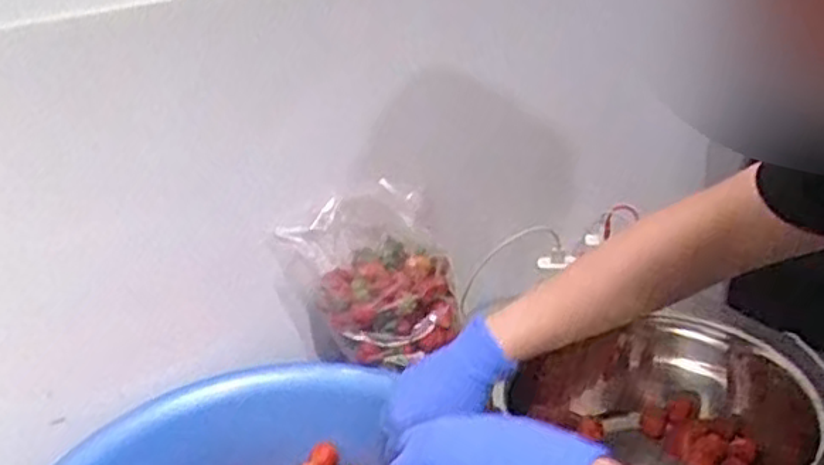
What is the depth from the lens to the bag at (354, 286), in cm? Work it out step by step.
Edge pixels: (332, 196), (404, 367)
True size across the line of sight ≈ 18.6 cm
Size in pixels = √((404 - 332)² + (367 - 196)²) = 186 px
Focal length ≈ 840 px
Depth = focal length · true size / size in pixels = 840 · 18.6 / 186 = 84.0 cm
